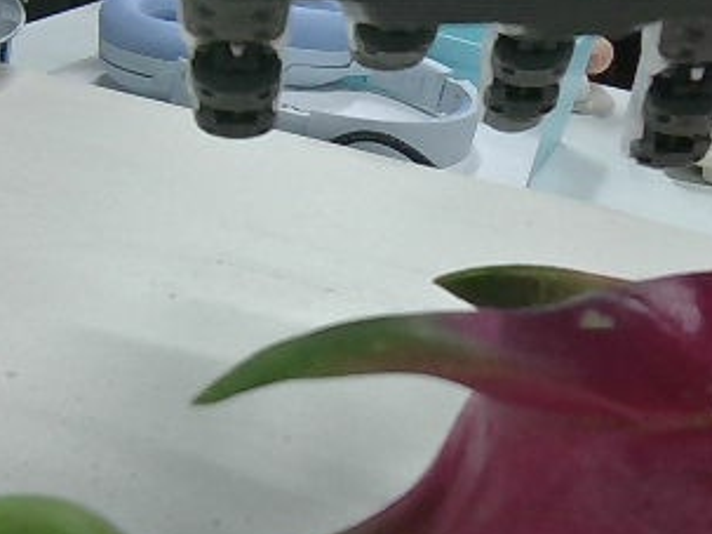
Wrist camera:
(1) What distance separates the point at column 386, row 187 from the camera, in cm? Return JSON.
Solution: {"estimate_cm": 46.9}
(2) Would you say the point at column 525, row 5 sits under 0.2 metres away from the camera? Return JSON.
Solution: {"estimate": true}
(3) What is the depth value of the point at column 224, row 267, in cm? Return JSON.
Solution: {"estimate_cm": 36.7}
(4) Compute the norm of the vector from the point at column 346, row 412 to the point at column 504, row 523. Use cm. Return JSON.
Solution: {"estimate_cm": 15.1}
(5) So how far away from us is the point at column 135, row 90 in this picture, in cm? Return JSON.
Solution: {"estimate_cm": 56.6}
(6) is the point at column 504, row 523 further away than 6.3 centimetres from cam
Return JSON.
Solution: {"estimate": true}
